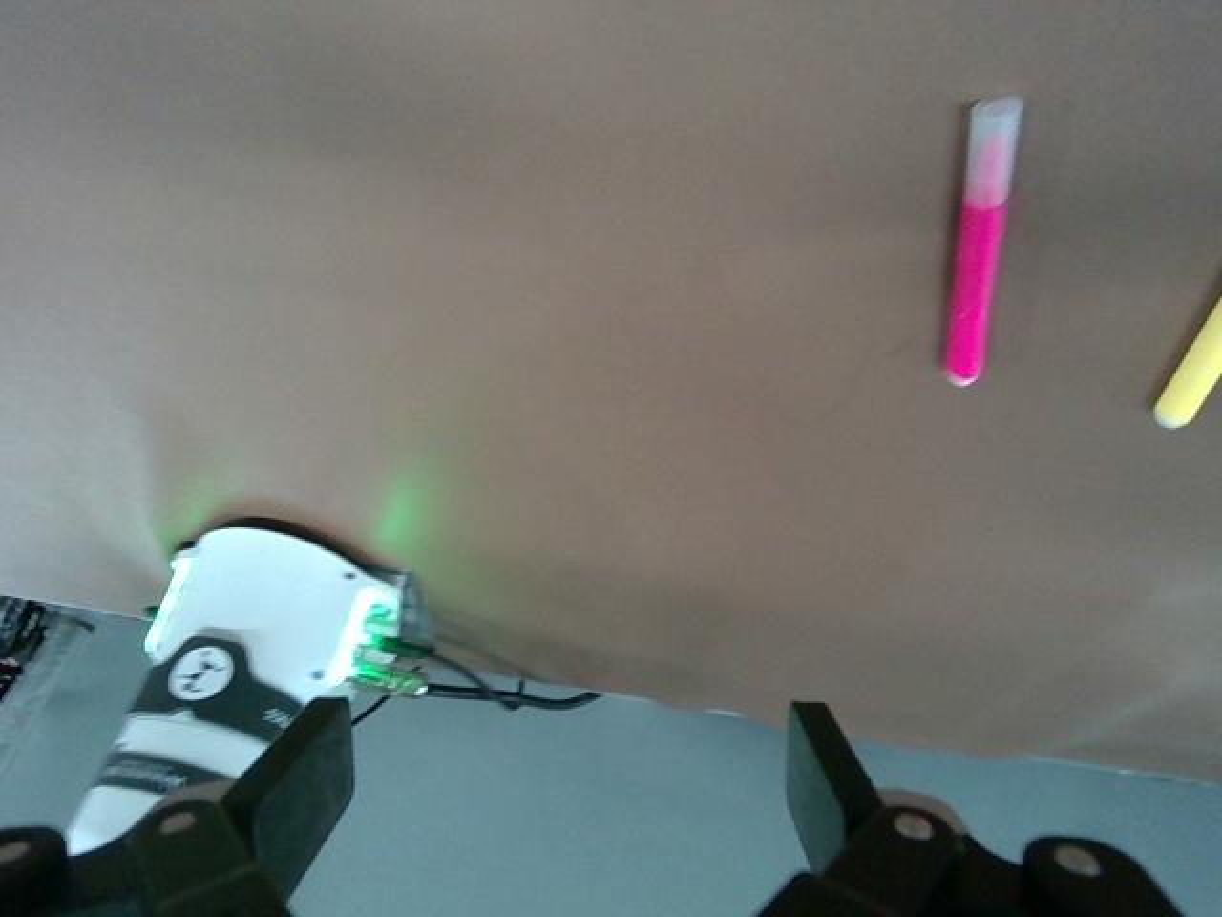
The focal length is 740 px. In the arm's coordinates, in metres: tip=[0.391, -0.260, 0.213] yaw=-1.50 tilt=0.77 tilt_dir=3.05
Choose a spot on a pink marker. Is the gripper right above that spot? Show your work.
Pink marker: pixel (995, 119)
Going straight down, the gripper lands at: (668, 220)
Offset right in the picture: about 0.114 m
Offset up in the picture: about 0.049 m
Picture right, in the arm's axes = (cos(yaw), sin(yaw)) = (cos(-1.50), sin(-1.50)) = (0.071, -0.997)
Picture up, in the arm's axes = (-sin(yaw), cos(yaw)) = (0.997, 0.071)
Move = offset right * picture right + offset up * picture up = 0.114 * (0.071, -0.997) + 0.049 * (0.997, 0.071) = (0.057, -0.110) m
New position = tip + move = (0.391, -0.260) + (0.057, -0.110) = (0.448, -0.370) m
Length of the move = sqrt(0.057^2 + (-0.110)^2) = 0.124 m
Lined up (within 0.02 m)? 0.124 >= 0.02, so no
